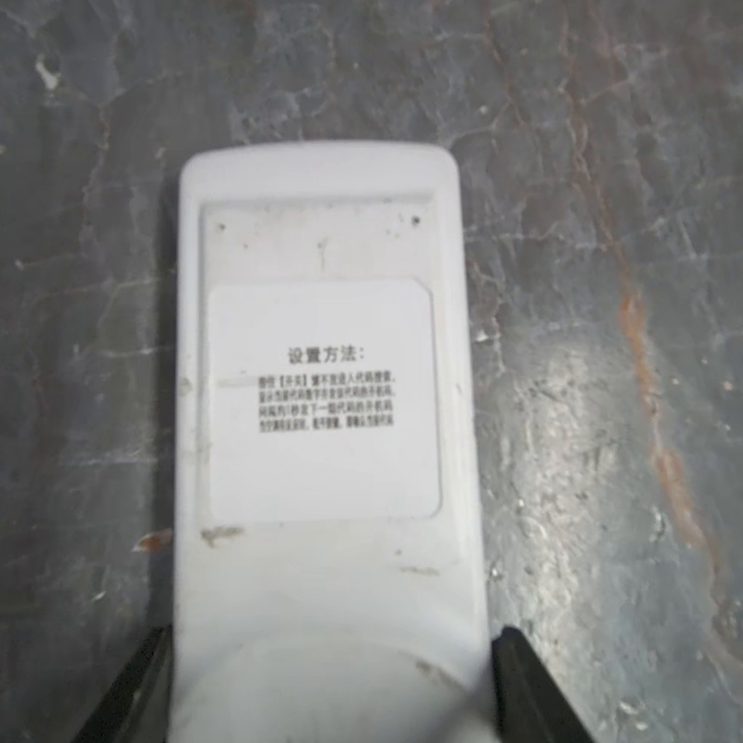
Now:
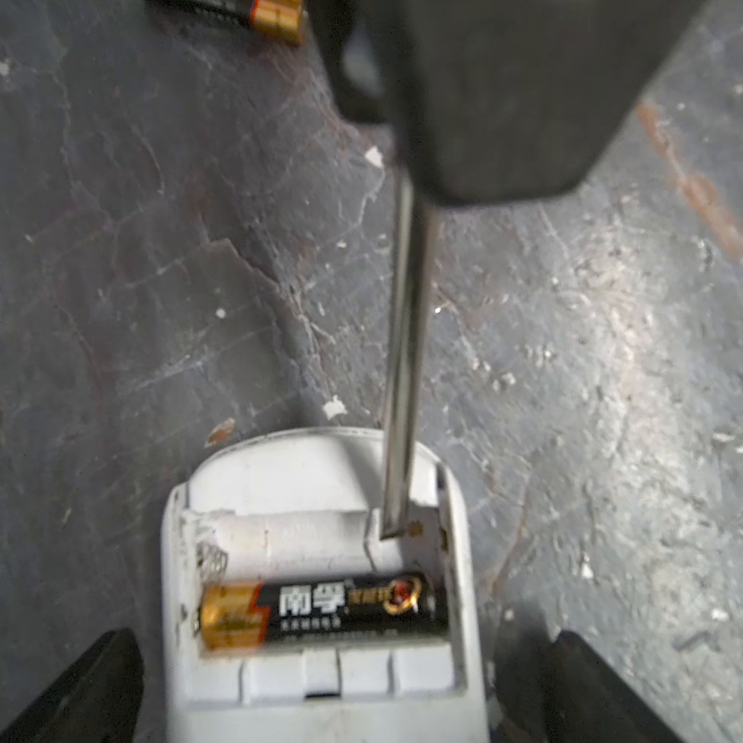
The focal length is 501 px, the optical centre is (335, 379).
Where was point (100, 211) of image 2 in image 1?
[104, 267]
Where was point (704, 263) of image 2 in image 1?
[656, 535]
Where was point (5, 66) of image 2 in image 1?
[53, 80]
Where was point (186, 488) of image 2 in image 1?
moved
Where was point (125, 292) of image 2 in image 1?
[102, 359]
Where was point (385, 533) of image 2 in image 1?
moved
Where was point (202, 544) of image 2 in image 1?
moved
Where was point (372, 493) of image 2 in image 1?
moved
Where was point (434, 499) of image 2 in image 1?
moved
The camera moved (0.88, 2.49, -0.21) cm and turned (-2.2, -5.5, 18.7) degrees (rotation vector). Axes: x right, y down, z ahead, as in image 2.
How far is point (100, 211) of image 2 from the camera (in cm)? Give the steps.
Same point in image 1: (104, 267)
Lens distortion: small, but non-square pixels can throw off triangulation
Depth ≈ 11.6 cm
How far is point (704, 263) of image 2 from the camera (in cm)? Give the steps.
Same point in image 1: (656, 535)
Lens distortion: small, but non-square pixels can throw off triangulation
Depth ≈ 10.4 cm
